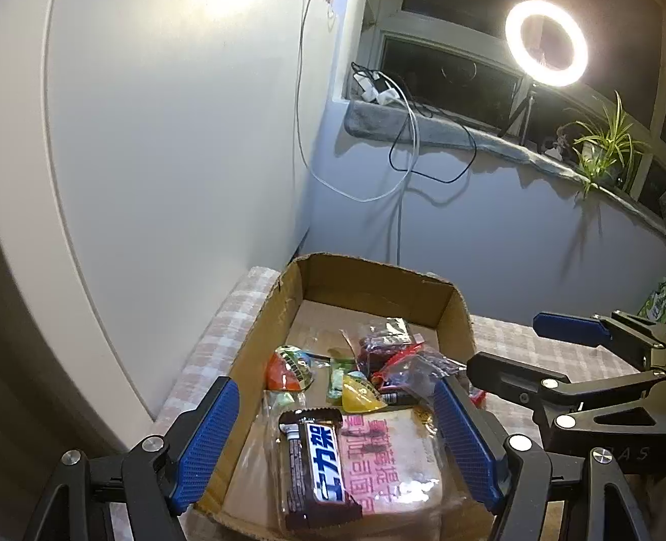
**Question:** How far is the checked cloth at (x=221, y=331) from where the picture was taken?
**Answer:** approximately 0.303 metres

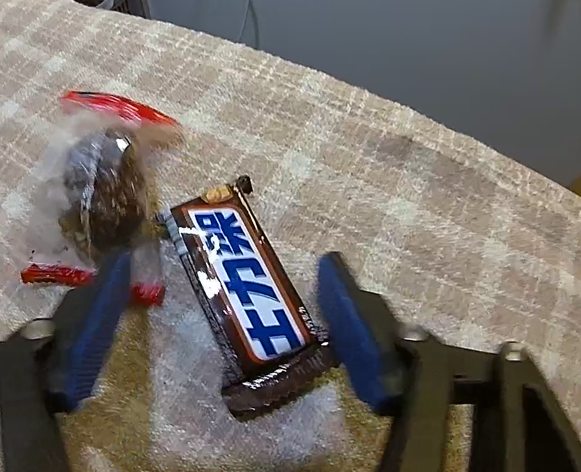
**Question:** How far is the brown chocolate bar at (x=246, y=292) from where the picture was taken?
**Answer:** approximately 0.113 metres

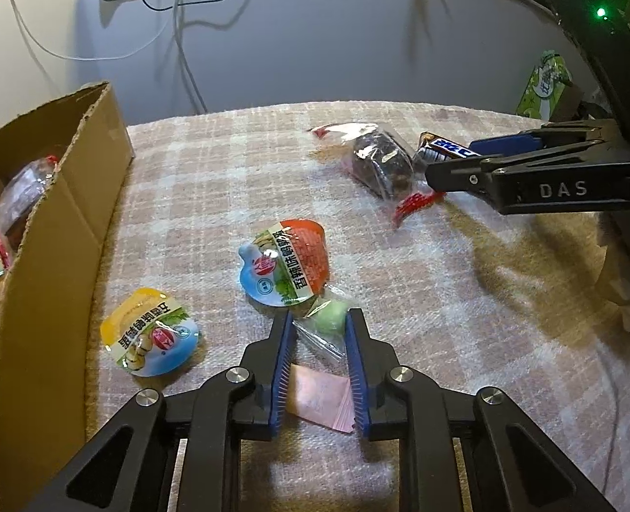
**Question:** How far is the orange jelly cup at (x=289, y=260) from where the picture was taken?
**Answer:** approximately 0.130 metres

